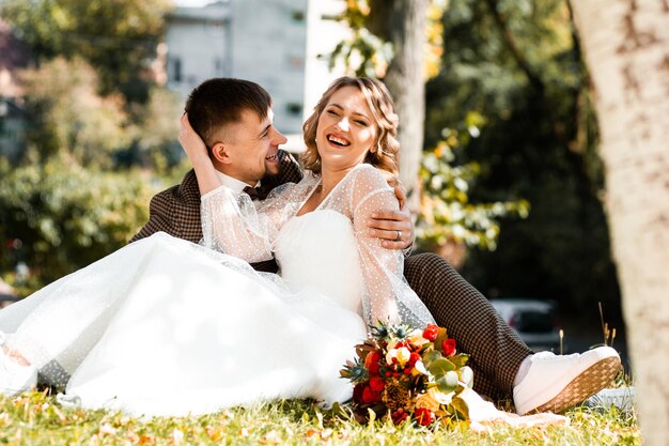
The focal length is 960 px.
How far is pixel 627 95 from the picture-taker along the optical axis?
2.25m

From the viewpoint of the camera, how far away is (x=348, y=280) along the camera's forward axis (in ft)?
13.4

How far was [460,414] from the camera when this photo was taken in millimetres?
3752

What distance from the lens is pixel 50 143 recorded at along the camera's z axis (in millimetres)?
38875

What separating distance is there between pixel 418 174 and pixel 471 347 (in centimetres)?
392

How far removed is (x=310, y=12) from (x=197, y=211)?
2966 cm

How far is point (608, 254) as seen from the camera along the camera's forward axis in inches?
691

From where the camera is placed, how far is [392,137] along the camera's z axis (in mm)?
4457

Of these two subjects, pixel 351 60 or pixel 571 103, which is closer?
pixel 351 60

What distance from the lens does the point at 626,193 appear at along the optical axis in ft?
7.39

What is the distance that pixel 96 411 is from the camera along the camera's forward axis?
3301 millimetres

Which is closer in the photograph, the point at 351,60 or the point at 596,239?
the point at 351,60

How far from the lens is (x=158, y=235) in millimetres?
3830

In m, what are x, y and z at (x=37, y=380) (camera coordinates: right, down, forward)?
(-1.14, 0.60, 3.70)

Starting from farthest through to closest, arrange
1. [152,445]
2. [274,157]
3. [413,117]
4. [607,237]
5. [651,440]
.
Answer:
[607,237], [413,117], [274,157], [152,445], [651,440]

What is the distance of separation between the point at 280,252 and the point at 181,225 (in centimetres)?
48

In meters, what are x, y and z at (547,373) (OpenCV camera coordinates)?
(0.88, 0.62, 3.98)

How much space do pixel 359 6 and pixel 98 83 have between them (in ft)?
130

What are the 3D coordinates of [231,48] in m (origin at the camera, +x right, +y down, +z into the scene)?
(-4.06, -6.87, 38.00)

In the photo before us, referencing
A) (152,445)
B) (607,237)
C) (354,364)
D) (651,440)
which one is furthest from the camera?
(607,237)

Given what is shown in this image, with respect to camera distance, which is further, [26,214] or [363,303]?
[26,214]

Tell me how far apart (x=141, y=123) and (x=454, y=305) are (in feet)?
132

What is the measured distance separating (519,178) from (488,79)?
220 cm
